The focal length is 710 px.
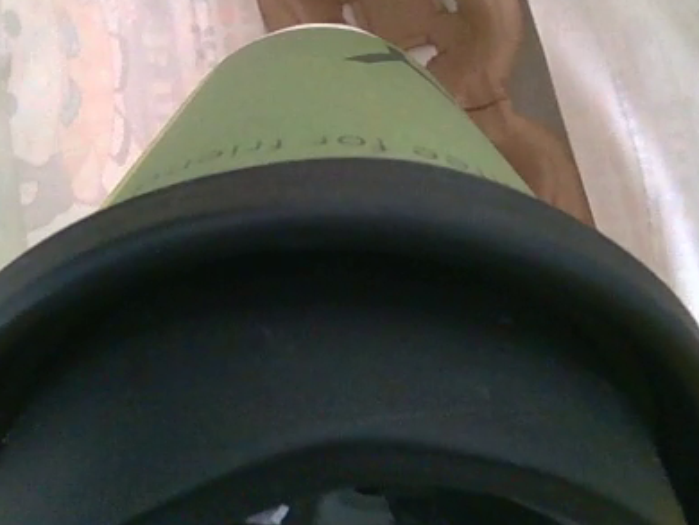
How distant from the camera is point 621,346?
0.065 meters

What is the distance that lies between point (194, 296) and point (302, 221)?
11 millimetres

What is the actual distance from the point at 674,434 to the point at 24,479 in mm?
60

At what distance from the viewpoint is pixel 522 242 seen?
5.7 cm

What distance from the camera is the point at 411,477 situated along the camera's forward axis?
50mm

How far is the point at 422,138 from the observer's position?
77mm

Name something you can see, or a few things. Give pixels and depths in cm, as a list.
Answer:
- takeout coffee (305, 126): 7.6 cm

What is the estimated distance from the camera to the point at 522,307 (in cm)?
6.2

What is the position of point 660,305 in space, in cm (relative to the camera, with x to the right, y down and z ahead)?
(2.7, 0.4, 6.1)

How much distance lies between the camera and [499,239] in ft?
0.187

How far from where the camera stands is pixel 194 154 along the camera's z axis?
2.97 inches

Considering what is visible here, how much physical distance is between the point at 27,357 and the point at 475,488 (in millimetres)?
39

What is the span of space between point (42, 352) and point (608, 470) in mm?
48

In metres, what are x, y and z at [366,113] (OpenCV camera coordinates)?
(0.002, -0.017, 0.082)

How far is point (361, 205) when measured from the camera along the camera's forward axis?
0.180 ft
